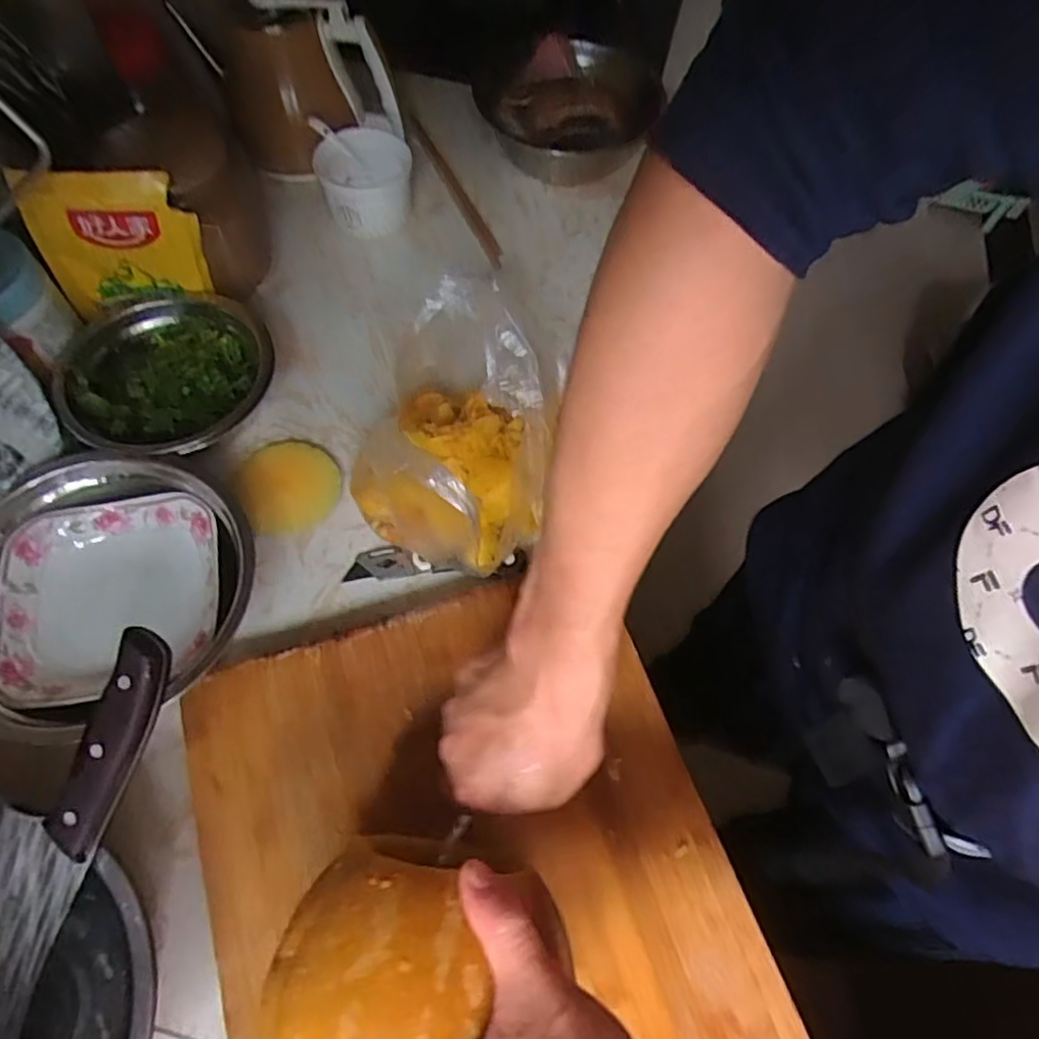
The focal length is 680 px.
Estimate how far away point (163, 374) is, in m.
0.550
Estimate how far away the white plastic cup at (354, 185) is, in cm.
69.0
